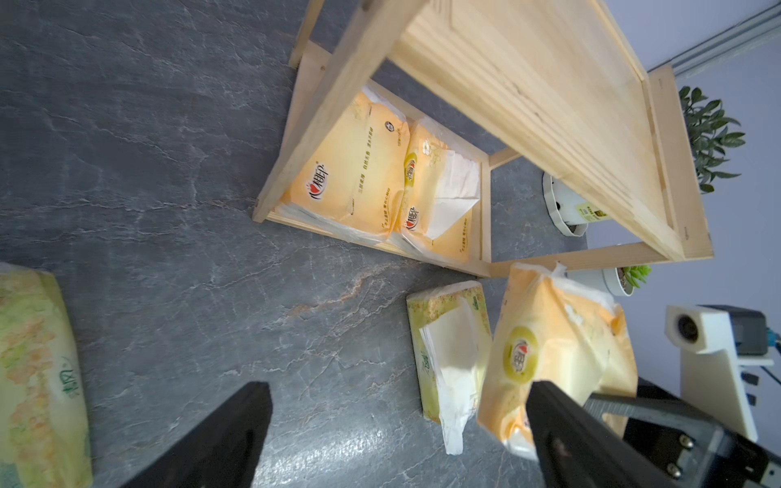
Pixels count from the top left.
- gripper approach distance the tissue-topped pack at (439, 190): 22.6 centimeters
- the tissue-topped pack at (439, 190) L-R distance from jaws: right by 4.9 centimeters
